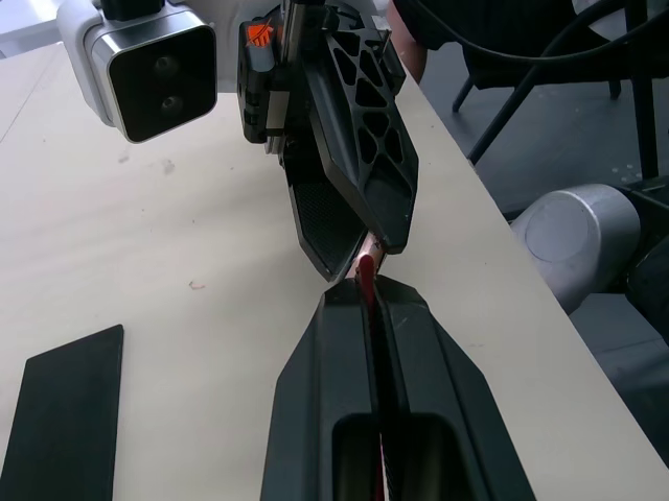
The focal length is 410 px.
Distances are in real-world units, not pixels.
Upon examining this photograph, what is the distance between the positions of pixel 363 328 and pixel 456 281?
0.15 metres

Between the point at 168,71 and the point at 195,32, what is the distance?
1.6cm

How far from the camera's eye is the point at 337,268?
6.08 inches

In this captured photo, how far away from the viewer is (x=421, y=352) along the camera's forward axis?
68mm

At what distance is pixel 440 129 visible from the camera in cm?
29.2

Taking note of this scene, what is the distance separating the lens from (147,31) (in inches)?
5.02

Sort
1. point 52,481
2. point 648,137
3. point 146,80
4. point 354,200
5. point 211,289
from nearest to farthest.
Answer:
point 354,200 → point 146,80 → point 52,481 → point 211,289 → point 648,137

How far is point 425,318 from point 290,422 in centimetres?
3.0

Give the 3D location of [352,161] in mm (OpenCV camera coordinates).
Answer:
(6, -24, 109)

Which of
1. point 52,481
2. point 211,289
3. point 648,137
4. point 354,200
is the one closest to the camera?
point 354,200

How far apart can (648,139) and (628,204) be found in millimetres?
696

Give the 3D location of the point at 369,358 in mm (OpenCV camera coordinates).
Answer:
(6, 17, 66)

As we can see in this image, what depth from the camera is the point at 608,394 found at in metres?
0.16

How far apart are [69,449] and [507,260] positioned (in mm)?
231

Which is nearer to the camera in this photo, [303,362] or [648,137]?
[303,362]

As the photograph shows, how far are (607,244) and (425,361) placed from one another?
35.8cm

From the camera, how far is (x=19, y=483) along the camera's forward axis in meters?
0.19

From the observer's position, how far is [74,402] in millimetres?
208

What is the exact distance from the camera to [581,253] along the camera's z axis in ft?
1.18

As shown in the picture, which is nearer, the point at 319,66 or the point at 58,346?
the point at 319,66

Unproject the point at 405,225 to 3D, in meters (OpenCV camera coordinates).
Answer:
(0.019, -0.007, 0.106)

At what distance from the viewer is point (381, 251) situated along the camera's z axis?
107 mm

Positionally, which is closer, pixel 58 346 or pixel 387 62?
pixel 387 62
